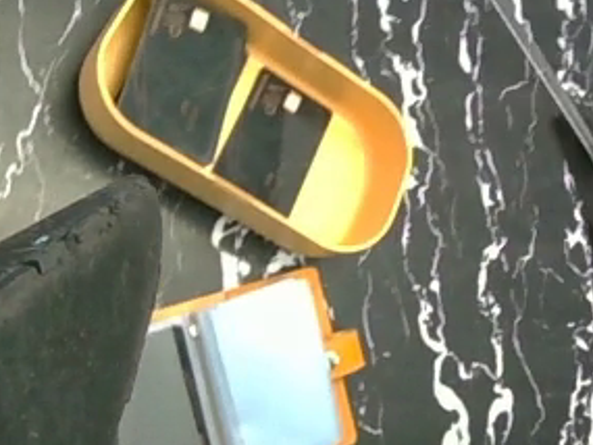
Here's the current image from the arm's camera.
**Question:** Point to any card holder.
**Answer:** column 273, row 354

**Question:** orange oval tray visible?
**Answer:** Yes.

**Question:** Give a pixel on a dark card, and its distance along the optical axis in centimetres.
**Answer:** column 159, row 441, 44.0 centimetres

